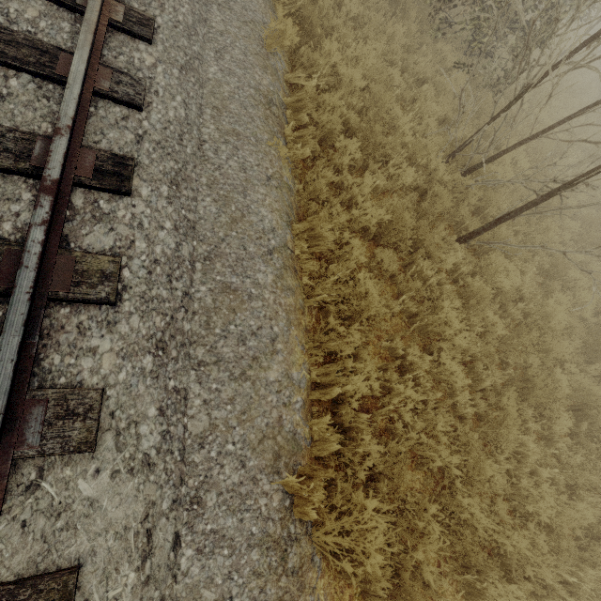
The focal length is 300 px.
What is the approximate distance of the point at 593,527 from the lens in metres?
4.50

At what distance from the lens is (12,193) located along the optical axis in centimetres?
221

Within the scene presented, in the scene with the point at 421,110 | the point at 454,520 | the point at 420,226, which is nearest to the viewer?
the point at 454,520

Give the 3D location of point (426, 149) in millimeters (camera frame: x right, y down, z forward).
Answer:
(2384, -2845, 5672)

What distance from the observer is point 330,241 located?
4035 millimetres

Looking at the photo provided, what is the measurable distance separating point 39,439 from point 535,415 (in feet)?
21.7

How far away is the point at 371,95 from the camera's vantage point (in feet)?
18.6

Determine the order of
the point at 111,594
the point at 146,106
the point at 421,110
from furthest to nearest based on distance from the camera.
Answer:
the point at 421,110 > the point at 146,106 > the point at 111,594

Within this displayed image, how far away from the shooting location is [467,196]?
6344 mm

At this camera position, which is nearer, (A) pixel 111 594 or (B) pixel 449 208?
(A) pixel 111 594

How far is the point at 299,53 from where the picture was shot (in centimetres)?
530

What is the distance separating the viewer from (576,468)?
4754mm

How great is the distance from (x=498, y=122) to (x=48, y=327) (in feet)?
34.8

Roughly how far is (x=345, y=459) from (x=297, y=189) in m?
3.53

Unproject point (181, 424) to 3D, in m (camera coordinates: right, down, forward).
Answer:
(-0.92, 0.96, 2.32)

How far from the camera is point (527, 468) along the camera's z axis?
14.0ft

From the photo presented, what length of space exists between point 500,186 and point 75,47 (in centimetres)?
790

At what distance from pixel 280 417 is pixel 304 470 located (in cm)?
49

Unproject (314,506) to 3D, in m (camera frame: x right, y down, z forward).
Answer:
(0.11, 1.62, 2.36)

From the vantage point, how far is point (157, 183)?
2.76 m

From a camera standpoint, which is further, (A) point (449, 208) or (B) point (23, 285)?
(A) point (449, 208)

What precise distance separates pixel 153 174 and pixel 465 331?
16.3 feet
